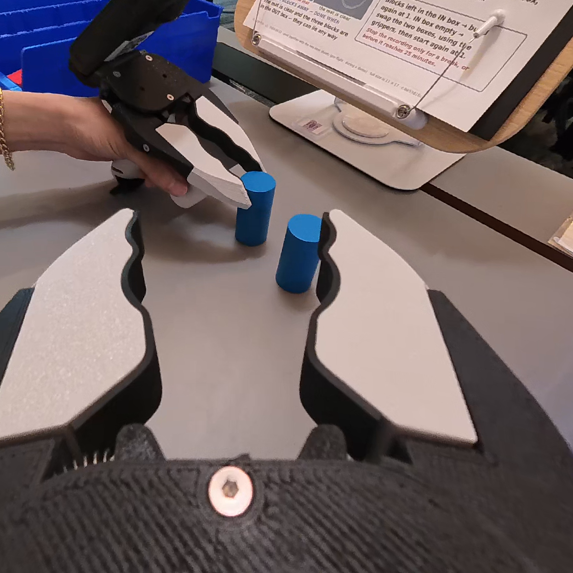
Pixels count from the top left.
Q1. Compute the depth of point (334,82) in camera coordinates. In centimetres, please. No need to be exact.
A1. The camera's distance to point (334,82) comes out to 34 centimetres.

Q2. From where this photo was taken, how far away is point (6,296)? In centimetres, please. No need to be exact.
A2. Point (6,296) sits 25 centimetres from the camera.

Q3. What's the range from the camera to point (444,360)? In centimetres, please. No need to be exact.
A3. In camera coordinates, point (444,360) has a depth of 8 centimetres.

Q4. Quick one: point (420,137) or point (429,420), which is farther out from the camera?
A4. Of point (429,420) and point (420,137), the one sitting further away is point (420,137).

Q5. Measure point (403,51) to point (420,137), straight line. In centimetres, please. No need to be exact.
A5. Between point (403,51) and point (420,137), the distance is 8 centimetres.

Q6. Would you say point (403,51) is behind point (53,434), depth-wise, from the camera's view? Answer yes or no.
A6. Yes

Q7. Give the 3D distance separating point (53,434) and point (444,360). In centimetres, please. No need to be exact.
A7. The vector from point (53,434) to point (444,360) has a length of 7 centimetres.

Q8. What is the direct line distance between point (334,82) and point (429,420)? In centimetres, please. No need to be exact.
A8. The direct distance between point (334,82) and point (429,420) works out to 34 centimetres.

